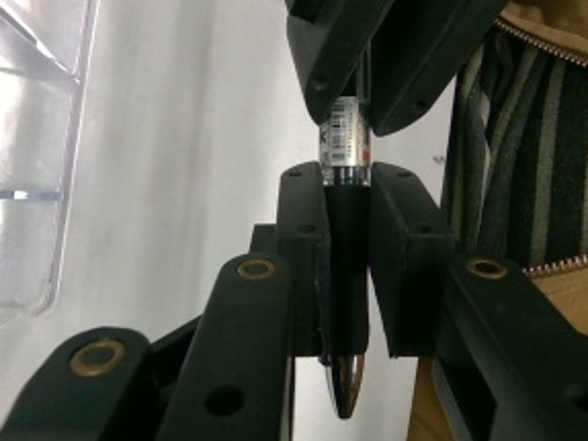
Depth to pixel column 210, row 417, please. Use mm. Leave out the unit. 49
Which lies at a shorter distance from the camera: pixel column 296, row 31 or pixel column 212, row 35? pixel column 296, row 31
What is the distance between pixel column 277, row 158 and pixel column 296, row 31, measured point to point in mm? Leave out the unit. 80
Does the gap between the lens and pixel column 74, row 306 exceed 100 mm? yes
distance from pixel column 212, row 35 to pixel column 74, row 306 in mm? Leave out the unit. 111
